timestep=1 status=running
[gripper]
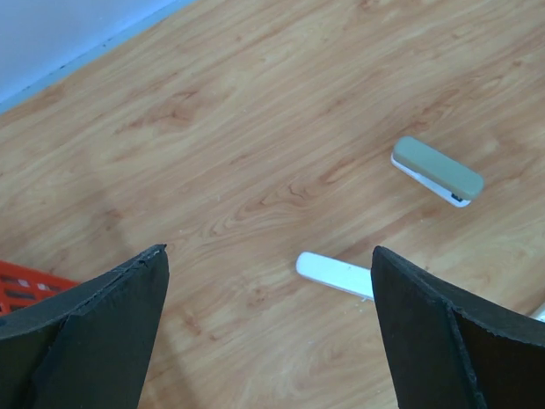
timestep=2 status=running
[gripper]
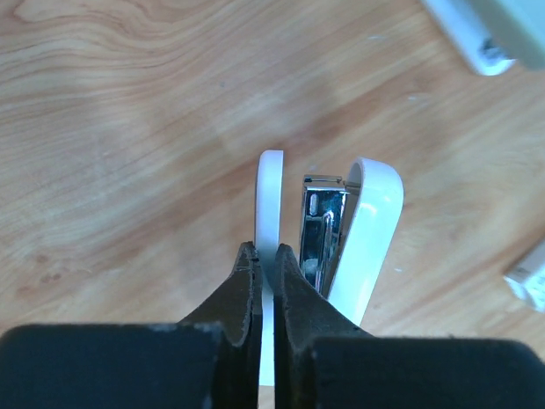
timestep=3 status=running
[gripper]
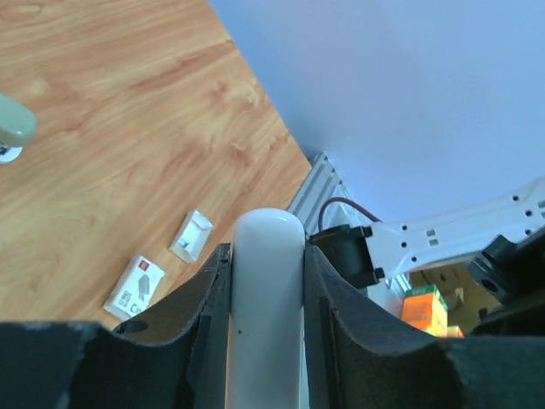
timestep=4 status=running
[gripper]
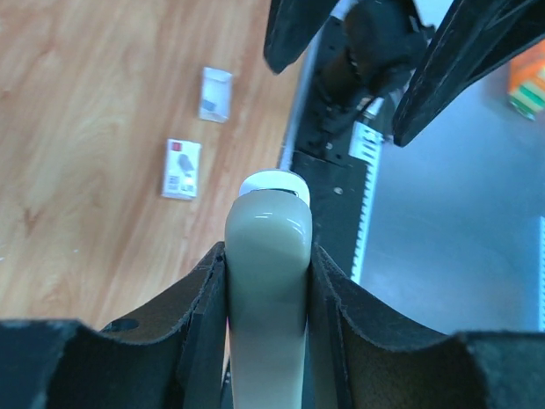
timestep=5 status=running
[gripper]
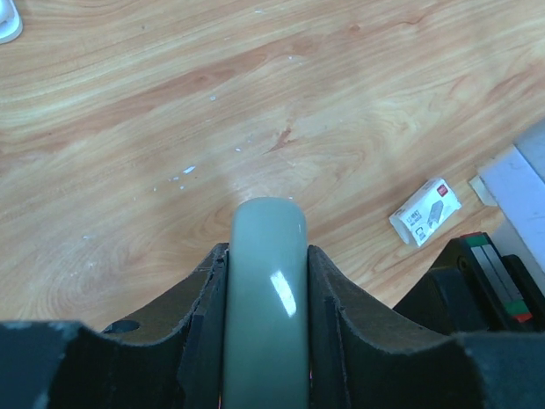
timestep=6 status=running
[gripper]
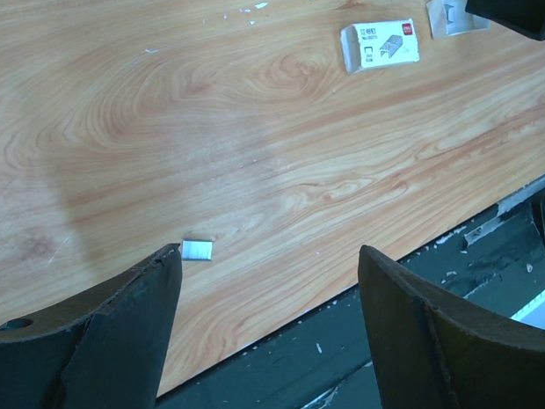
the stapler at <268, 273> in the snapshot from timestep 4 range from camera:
4.7 inches
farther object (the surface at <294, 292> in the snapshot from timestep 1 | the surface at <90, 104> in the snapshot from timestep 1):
the surface at <90, 104> in the snapshot from timestep 1
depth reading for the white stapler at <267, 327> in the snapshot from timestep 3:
5.2 inches
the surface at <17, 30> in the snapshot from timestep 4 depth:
13.4 inches
